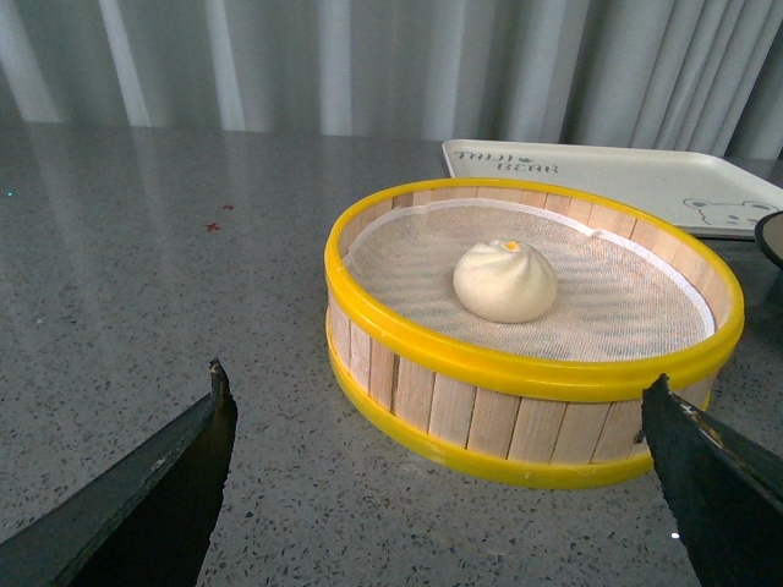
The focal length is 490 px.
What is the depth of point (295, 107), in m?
0.716
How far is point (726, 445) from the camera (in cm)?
7.9
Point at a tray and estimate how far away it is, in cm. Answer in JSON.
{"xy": [700, 192], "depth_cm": 57.5}
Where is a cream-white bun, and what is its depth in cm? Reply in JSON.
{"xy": [504, 280], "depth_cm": 25.8}
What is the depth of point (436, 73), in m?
0.675
